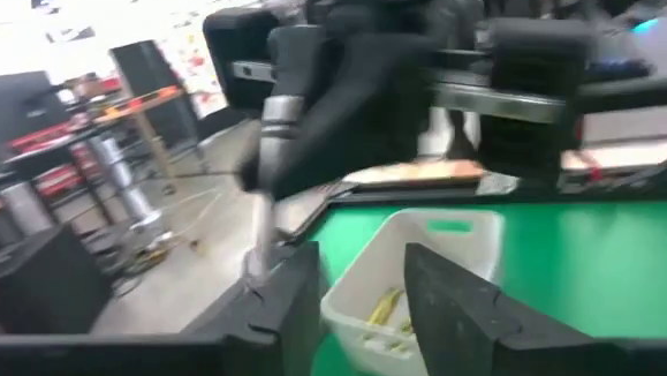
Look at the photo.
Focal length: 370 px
Tell me how far into the scene point <357, 218> sits, measured from the camera. Answer: The camera is 67.1 cm from point <357, 218>.
Tell me how far into the scene point <161, 317> sits, measured from the camera. Answer: The camera is 207.4 cm from point <161, 317>.
Tell me how far into the scene point <359, 211> sits, measured from the camera. Answer: The camera is 69.2 cm from point <359, 211>.
Tell me how far into the scene point <277, 128> sits, measured from the camera. Answer: The camera is 13.6 cm from point <277, 128>.
Tell me how far into the scene point <181, 188> sits, measured from the camera. Answer: The camera is 412.4 cm from point <181, 188>.
Tell me how far into the scene point <538, 96> sits, measured from the camera. Answer: The camera is 14.7 cm from point <538, 96>.
